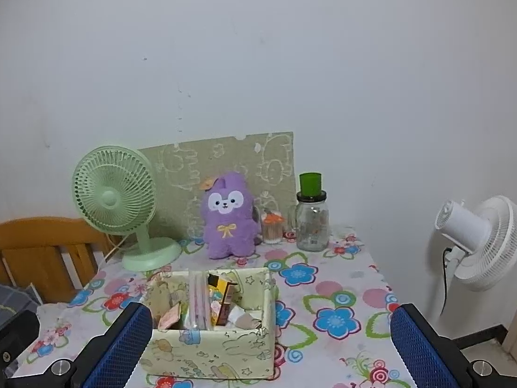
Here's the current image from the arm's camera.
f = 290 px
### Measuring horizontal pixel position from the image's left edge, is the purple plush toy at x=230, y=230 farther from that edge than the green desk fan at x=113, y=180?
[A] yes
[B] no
A

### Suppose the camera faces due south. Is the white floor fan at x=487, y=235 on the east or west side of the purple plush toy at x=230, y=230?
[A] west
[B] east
A

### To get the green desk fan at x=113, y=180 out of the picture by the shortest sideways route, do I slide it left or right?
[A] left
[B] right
A

